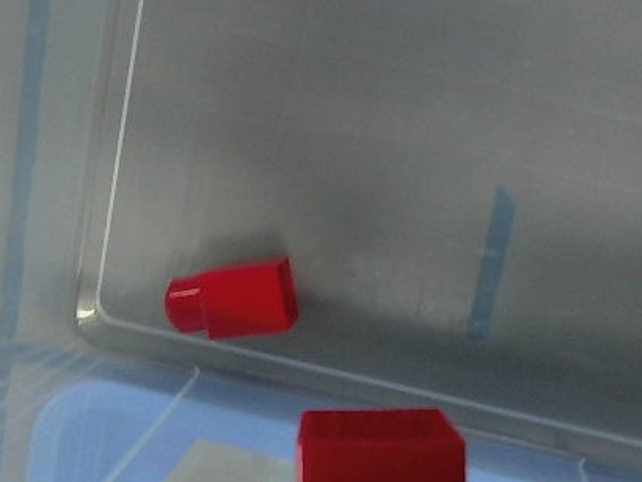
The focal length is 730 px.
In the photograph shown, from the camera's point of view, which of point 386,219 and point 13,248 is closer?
point 386,219

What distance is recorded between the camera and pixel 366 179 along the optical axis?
13.28 inches

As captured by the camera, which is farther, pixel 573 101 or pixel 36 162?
pixel 36 162

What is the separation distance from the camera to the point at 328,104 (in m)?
0.336

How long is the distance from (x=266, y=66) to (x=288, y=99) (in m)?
0.018

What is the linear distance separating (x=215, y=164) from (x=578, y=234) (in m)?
0.170

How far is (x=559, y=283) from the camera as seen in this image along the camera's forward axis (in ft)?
1.083

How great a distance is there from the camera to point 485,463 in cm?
32.0

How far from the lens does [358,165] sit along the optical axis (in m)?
0.337

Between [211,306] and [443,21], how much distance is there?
163 millimetres

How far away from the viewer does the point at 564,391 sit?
334 mm

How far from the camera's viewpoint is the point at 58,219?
1.175ft

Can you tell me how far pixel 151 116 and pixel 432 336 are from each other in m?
0.169

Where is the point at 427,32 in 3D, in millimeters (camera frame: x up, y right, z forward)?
(93, 48, 328)

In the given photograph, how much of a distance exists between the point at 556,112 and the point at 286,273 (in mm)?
140

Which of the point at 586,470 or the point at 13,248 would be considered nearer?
the point at 586,470

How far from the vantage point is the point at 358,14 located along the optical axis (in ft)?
1.087

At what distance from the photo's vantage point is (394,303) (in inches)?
13.41

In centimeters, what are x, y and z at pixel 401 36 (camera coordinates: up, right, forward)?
(9.1, 3.6, 33.0)

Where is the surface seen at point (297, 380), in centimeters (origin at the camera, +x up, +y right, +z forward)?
(-6.8, -1.1, 35.0)
